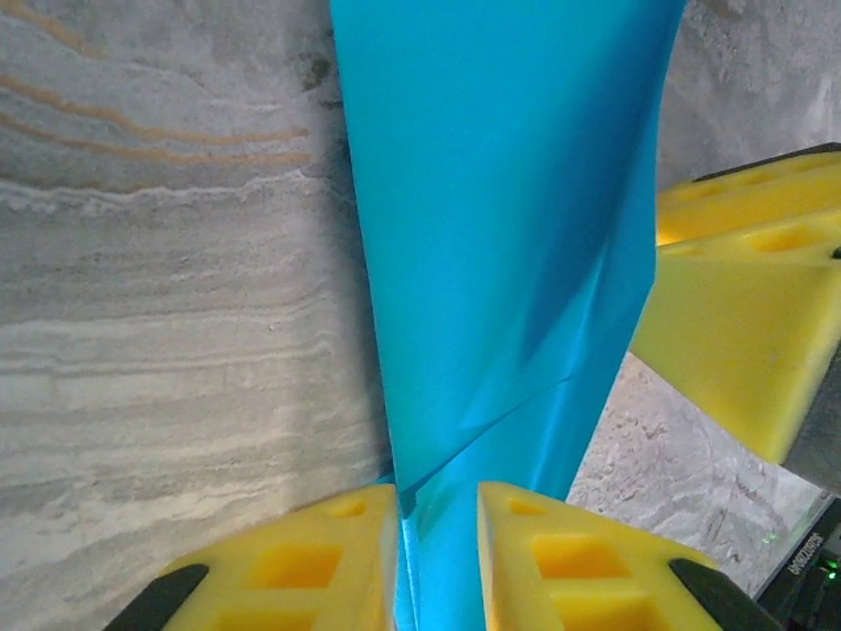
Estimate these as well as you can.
Which direction, left or right, aligns the end effector with the paper seen at (513, 237)? Tell me briefly.
Easy: right.
Is it an upward or downward move in the gripper's image to point at the paper seen at (513, 237)? Tell me briefly.
Up, in its own frame.
What's the depth to the paper seen at (513, 237)? Tell me briefly.
Roughly 10.2 cm.
